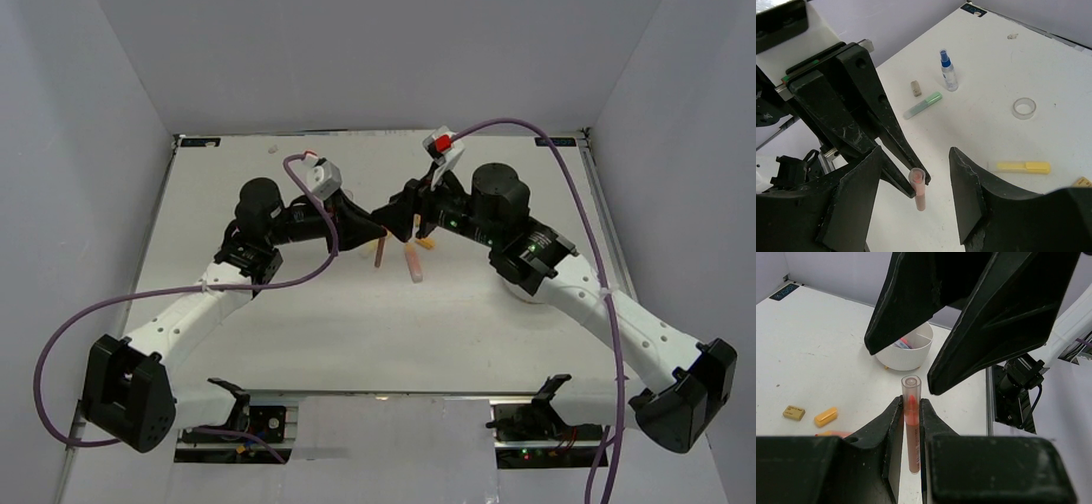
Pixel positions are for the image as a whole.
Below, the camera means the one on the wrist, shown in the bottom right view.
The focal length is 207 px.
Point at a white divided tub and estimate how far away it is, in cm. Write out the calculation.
Position in the image: (906, 354)
Edges: (887, 366), (933, 337)
Apparent size = sqrt((933 - 887)^2 + (366 - 337)^2) = 54 px
Actual size ≈ 13.6 cm
Distance = focal length * actual size / apparent size = 207 * 13.6 / 54 = 52.1 cm
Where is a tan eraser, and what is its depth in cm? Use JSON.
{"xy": [793, 412], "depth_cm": 40.3}
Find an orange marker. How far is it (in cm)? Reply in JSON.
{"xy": [912, 425], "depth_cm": 14.9}
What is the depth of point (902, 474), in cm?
38.7
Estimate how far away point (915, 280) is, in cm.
13.0
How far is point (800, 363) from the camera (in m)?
0.494
